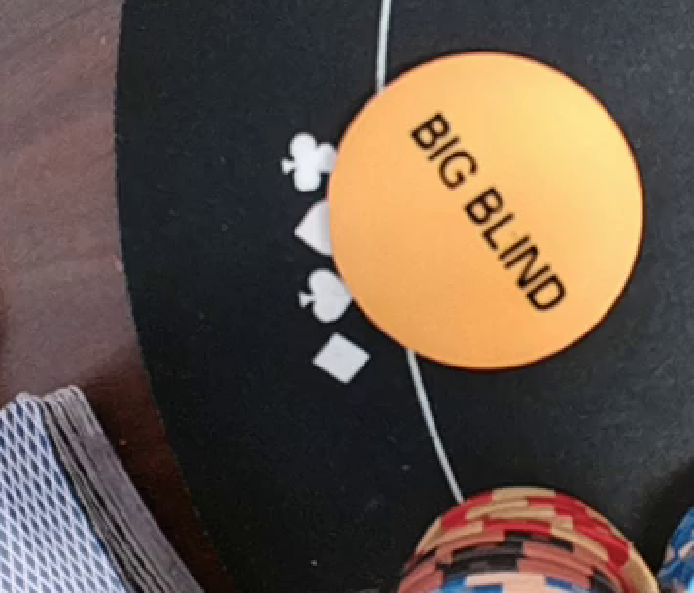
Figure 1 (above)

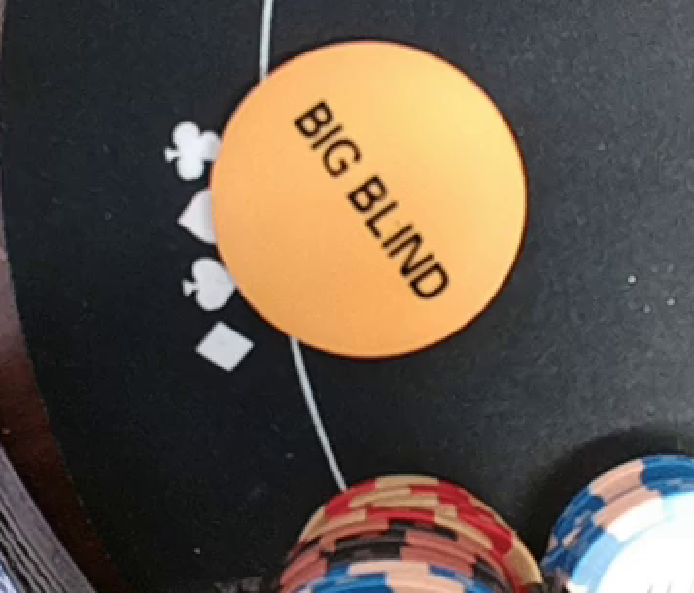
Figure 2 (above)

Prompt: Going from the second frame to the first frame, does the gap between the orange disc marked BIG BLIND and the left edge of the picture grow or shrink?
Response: grow

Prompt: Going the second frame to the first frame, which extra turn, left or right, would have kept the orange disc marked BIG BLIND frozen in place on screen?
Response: right

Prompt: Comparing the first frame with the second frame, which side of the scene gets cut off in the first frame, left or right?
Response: right

